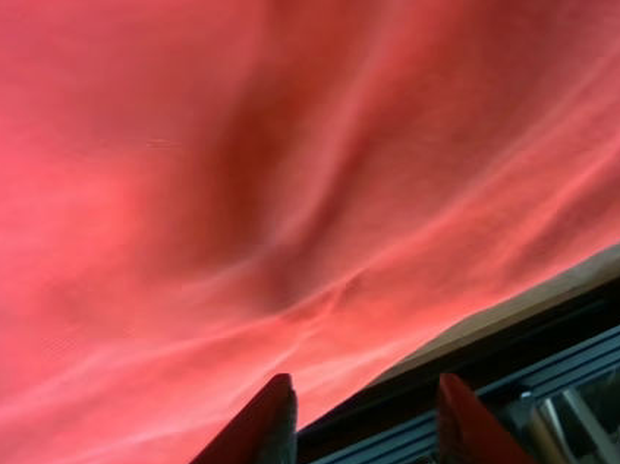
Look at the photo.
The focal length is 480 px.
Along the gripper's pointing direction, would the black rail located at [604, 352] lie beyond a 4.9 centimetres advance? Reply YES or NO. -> YES.
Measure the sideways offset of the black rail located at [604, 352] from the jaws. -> Right 106 millimetres.
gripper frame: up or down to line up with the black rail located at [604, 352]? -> Down.
